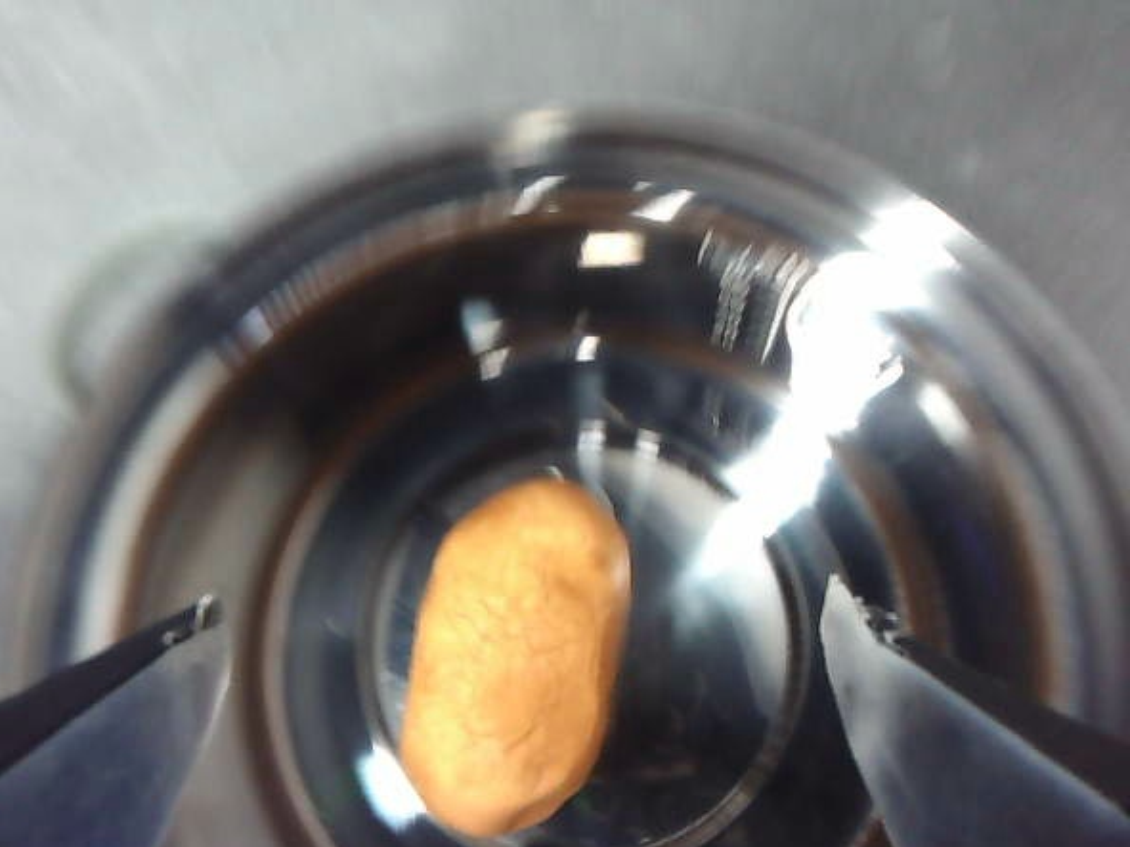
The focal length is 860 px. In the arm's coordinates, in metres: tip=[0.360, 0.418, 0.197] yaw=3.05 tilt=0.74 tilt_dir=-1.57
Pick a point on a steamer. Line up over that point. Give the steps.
Steamer: pixel (710, 670)
Going straight down, the gripper lands at: (555, 676)
Error right in the picture ≈ 0.045 m
Error up in the picture ≈ 0.011 m
Picture right, in the arm's axes = (cos(yaw), sin(yaw)) = (cos(3.05), sin(3.05)) = (-0.996, 0.091)
Picture up, in the arm's axes = (-sin(yaw), cos(yaw)) = (-0.091, -0.996)
Move = error right * picture right + error up * picture up = 0.045 * (-0.996, 0.091) + 0.011 * (-0.091, -0.996) = (-0.046, -0.007) m
Goal = tip + move = (0.360, 0.418) + (-0.046, -0.007) = (0.314, 0.411) m
Length of the move = sqrt((-0.046)^2 + (-0.007)^2) = 0.047 m
Lined up before the move (within 0.02 m)? 0.047 >= 0.02, so no
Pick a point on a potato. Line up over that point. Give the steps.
Potato: pixel (519, 656)
Going straight down, the gripper lands at: (555, 676)
Error right in the picture ≈ -0.007 m
Error up in the picture ≈ 0.004 m
Picture right, in the arm's axes = (cos(yaw), sin(yaw)) = (cos(3.05), sin(3.05)) = (-0.996, 0.091)
Picture up, in the arm's axes = (-sin(yaw), cos(yaw)) = (-0.091, -0.996)
Move = error right * picture right + error up * picture up = -0.007 * (-0.996, 0.091) + 0.004 * (-0.091, -0.996) = (0.007, -0.005) m
Goal = tip + move = (0.360, 0.418) + (0.007, -0.005) = (0.367, 0.413) m
Length of the move = sqrt(0.007^2 + (-0.005)^2) = 0.009 m
Lined up before the move (within 0.02 m)? 0.009 < 0.02, so yes
